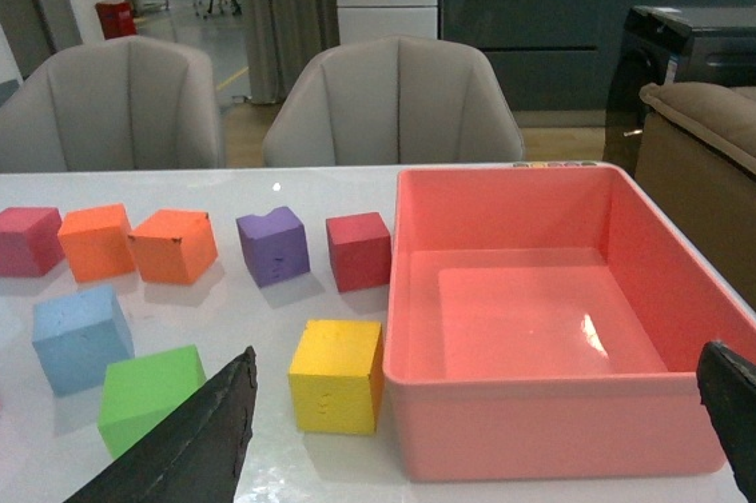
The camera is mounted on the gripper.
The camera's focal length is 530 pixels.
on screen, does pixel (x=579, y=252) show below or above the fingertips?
Above
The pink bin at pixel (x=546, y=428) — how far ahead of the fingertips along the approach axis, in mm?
155 millimeters
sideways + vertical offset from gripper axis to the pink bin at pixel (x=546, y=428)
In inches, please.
Right 3.0 inches; down 7.9 inches
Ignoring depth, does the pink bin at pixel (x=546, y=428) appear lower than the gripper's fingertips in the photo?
Yes
